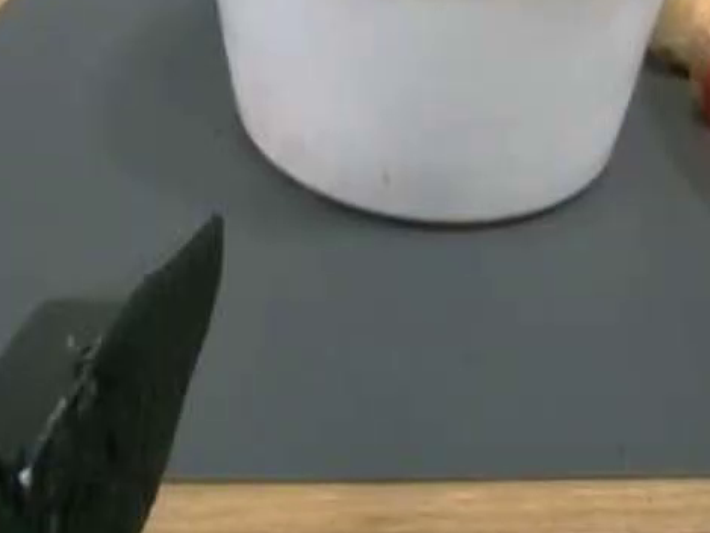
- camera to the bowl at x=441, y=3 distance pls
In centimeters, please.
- 26.2 centimeters
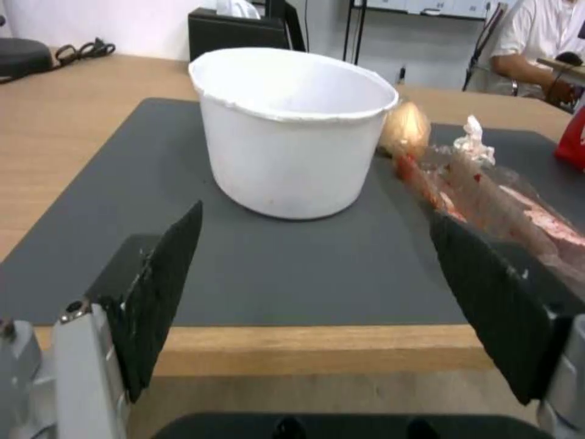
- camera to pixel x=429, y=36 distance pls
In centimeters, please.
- 285.0 centimeters
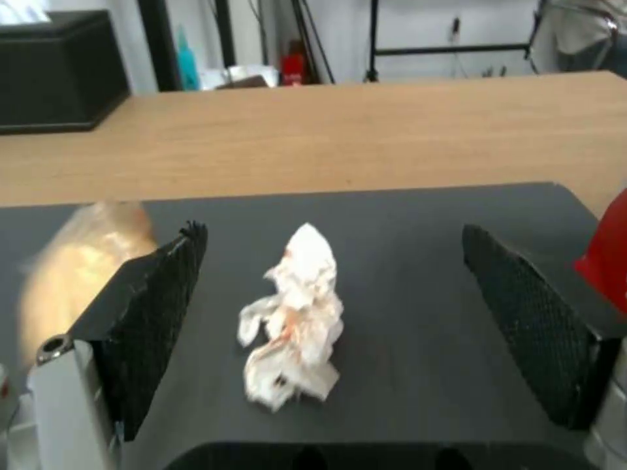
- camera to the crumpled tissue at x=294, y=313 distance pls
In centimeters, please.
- 18.3 centimeters
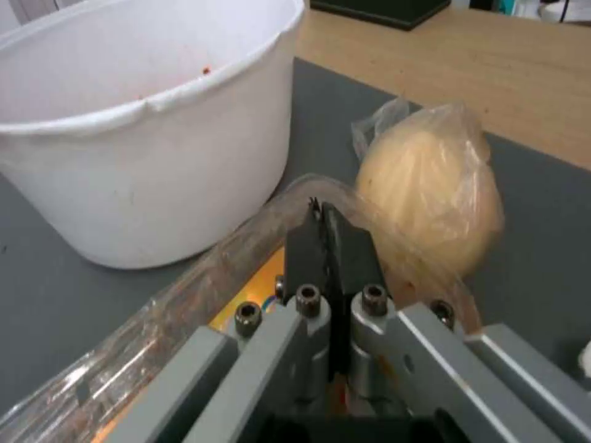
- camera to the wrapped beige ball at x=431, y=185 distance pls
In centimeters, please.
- 14.4 centimeters
